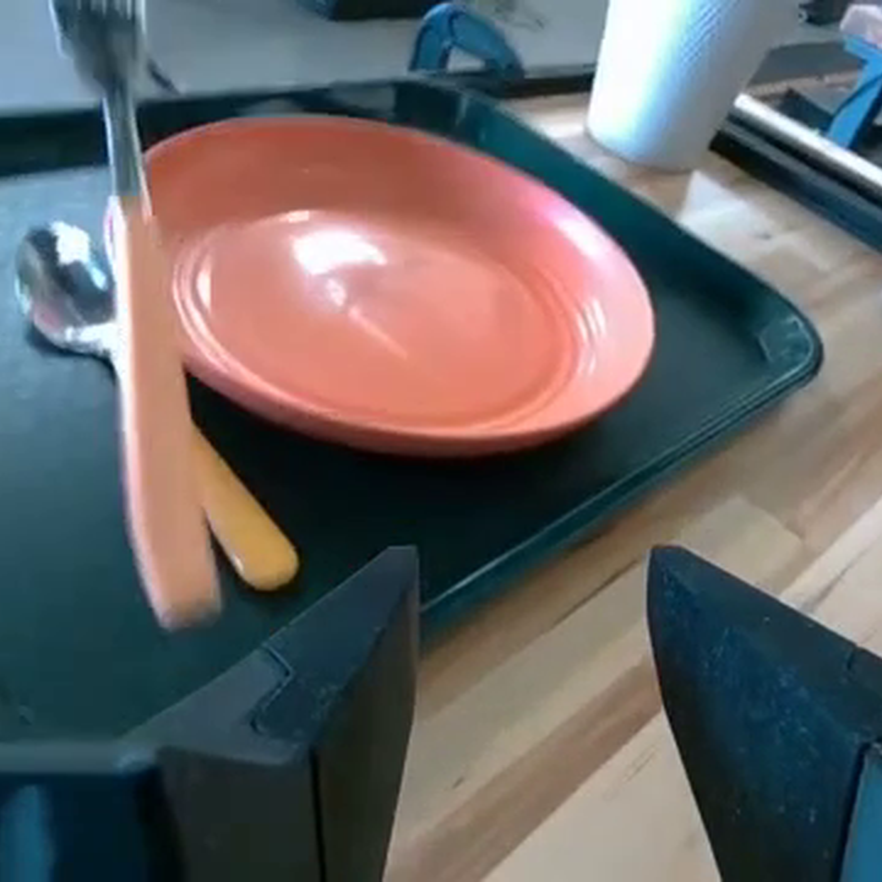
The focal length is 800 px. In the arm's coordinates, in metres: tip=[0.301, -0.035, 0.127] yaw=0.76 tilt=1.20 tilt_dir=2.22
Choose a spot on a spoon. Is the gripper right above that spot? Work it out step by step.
Spoon: at (57, 278)
Going straight down, the gripper lands: below the picture
Offset right in the picture ≈ -0.156 m
Offset up in the picture ≈ 0.228 m
Picture right, in the arm's axes = (cos(yaw), sin(yaw)) = (cos(0.76), sin(0.76)) = (0.725, 0.689)
Picture up, in the arm's axes = (-sin(yaw), cos(yaw)) = (-0.689, 0.725)
Move = offset right · picture right + offset up · picture up = -0.156 · (0.725, 0.689) + 0.228 · (-0.689, 0.725) = (-0.270, 0.058) m
Goal = tip + move = (0.301, -0.035) + (-0.270, 0.058) = (0.031, 0.023) m
Length of the move = √((-0.270)² + 0.058²) = 0.276 m
Lined up (within 0.02 m)? 0.276 ≥ 0.02, so no
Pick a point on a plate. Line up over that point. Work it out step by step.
Plate: at (393, 292)
Going straight down, the gripper lands: below the picture
Offset right in the picture ≈ -0.015 m
Offset up in the picture ≈ 0.278 m
Picture right, in the arm's axes = (cos(yaw), sin(yaw)) = (cos(0.76), sin(0.76)) = (0.725, 0.689)
Picture up, in the arm's axes = (-sin(yaw), cos(yaw)) = (-0.689, 0.725)
Move = offset right · picture right + offset up · picture up = -0.015 · (0.725, 0.689) + 0.278 · (-0.689, 0.725) = (-0.202, 0.191) m
Goal = tip + move = (0.301, -0.035) + (-0.202, 0.191) = (0.099, 0.156) m
Length of the move = √((-0.202)² + 0.191²) = 0.278 m
Lined up before the move (within 0.02 m)? 0.278 ≥ 0.02, so no
